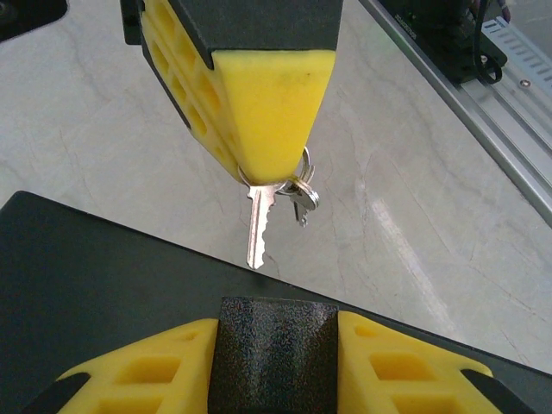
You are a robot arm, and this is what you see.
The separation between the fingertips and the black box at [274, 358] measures 0.01m.
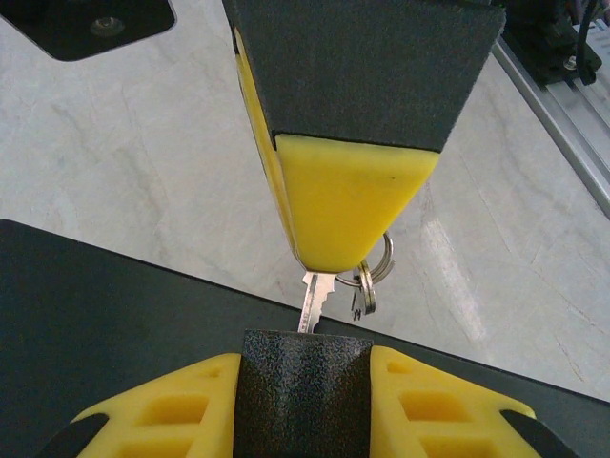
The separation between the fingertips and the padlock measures 0.01m.
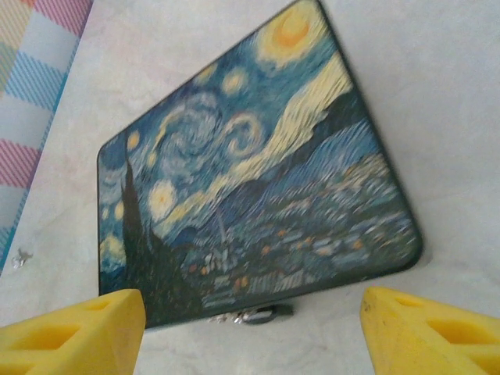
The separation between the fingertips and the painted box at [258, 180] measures 0.10m.
